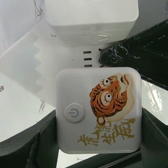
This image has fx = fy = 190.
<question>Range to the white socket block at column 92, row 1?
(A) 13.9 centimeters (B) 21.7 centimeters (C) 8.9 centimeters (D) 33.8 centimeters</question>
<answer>A</answer>
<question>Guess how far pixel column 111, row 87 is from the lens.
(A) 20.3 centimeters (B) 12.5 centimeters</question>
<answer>B</answer>
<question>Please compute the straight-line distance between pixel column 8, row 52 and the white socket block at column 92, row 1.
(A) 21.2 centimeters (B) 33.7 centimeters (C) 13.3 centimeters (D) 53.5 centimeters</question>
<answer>C</answer>
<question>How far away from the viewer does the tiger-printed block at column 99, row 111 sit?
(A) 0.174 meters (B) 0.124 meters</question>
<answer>B</answer>
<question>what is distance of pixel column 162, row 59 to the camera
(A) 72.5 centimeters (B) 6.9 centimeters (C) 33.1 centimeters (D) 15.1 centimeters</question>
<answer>D</answer>
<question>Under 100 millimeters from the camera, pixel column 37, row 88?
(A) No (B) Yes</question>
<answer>A</answer>
